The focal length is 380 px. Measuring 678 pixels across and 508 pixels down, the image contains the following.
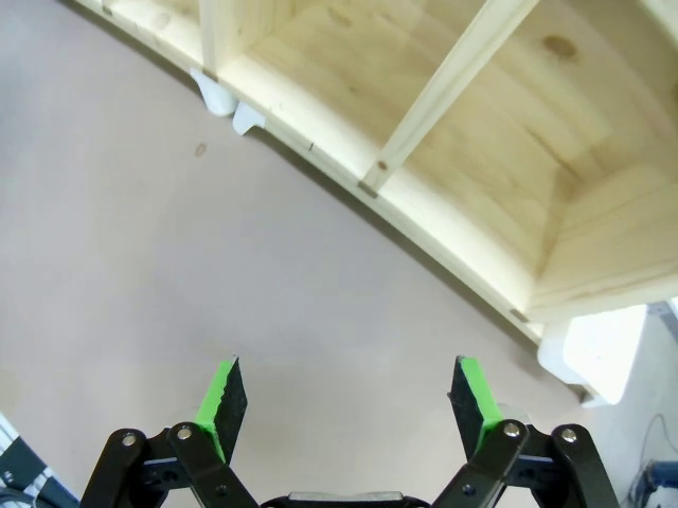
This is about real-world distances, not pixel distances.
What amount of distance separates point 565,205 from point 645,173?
116mm

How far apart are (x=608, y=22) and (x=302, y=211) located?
341 mm

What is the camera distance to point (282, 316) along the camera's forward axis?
35.1 cm

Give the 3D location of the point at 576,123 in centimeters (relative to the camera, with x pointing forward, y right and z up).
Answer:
(32.7, 24.0, 14.3)

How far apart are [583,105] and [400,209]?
217mm

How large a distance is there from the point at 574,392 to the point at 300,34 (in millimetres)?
532

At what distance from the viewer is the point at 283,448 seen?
1.063 ft

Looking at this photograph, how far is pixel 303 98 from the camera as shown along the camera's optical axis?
0.328 metres

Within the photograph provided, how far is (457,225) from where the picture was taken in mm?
339

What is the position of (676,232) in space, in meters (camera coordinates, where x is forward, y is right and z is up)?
(0.199, 0.236, 0.021)

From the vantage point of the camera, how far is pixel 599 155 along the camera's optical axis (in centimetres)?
33.8

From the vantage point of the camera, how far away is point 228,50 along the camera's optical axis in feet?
0.990

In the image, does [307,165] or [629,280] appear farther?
[307,165]

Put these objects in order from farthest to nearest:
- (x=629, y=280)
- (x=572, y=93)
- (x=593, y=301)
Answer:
(x=572, y=93), (x=593, y=301), (x=629, y=280)

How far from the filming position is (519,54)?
0.996 feet

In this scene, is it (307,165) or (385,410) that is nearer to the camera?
(385,410)

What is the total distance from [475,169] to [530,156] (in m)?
0.081

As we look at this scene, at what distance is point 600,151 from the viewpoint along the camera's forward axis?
1.097ft

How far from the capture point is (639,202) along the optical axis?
0.852 feet

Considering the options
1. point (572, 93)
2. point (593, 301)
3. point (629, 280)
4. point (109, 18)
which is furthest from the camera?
point (109, 18)

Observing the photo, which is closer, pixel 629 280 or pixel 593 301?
pixel 629 280

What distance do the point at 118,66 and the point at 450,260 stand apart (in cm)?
43.9

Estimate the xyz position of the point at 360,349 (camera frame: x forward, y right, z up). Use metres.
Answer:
(0.362, 0.016, -0.084)
